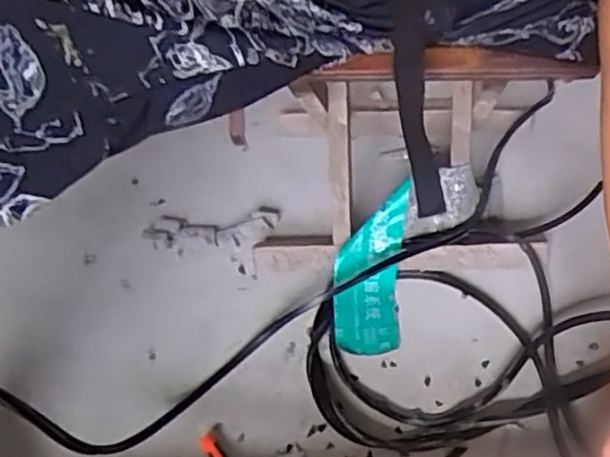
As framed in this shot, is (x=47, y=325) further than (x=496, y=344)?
Yes

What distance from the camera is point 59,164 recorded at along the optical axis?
1.501ft

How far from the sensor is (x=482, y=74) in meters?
0.543

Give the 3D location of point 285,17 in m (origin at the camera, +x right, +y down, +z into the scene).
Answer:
(-0.007, -0.127, 0.460)

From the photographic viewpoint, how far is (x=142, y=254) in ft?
2.676

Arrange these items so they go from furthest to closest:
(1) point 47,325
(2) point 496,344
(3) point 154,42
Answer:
(1) point 47,325, (2) point 496,344, (3) point 154,42

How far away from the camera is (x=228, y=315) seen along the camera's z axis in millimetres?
752

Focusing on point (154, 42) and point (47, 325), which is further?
point (47, 325)

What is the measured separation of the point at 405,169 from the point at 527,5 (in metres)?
0.414

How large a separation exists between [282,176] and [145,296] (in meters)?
0.215

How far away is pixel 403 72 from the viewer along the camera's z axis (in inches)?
18.59

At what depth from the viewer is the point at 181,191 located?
0.866 meters

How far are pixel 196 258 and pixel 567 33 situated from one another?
0.487m

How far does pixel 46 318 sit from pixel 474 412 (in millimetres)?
465

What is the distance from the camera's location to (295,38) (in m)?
0.454

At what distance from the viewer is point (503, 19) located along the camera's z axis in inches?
18.38

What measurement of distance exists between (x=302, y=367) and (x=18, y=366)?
0.280m

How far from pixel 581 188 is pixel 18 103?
62.4 cm

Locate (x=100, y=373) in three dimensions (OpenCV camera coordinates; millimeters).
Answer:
(-197, 149, 713)

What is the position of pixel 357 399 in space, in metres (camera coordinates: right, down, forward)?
(0.052, 0.166, 0.645)

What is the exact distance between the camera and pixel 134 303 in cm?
77.4

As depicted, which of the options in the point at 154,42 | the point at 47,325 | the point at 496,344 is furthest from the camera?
the point at 47,325
